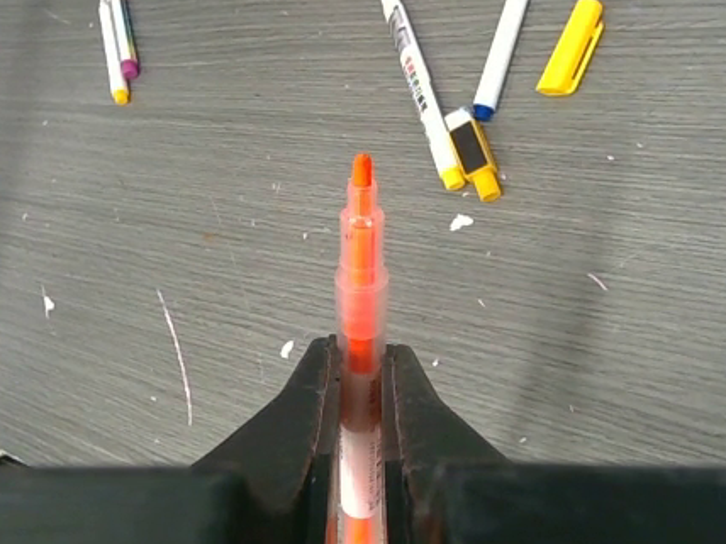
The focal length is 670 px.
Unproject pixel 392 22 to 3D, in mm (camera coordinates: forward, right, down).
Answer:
(320, 14, -120)

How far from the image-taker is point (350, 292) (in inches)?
4.86

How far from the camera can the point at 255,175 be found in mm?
357

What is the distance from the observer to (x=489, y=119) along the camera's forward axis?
294 millimetres

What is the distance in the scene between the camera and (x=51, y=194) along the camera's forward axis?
0.441m

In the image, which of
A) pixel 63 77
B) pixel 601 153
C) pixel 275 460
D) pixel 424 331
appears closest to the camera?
pixel 275 460

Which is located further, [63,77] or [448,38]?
[63,77]

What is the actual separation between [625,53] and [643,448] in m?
0.158

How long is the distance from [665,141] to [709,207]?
31mm

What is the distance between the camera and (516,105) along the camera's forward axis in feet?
0.954

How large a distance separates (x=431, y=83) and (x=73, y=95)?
263mm

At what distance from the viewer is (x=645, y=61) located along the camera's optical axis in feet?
0.875

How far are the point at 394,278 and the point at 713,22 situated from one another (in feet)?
0.545

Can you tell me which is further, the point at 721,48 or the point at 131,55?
the point at 131,55

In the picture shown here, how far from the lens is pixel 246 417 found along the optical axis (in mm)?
336

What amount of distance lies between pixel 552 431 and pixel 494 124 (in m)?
0.133

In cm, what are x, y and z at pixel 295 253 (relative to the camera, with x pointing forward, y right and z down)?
(33.7, -3.4, -0.9)

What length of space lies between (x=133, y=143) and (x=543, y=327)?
0.899 feet

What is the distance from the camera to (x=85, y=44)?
1.468ft

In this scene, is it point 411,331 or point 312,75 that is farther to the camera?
point 312,75

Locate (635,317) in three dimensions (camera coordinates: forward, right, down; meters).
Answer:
(0.254, 0.105, 0.018)

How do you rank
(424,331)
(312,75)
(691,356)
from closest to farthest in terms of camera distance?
(691,356), (424,331), (312,75)

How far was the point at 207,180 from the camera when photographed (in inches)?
14.70
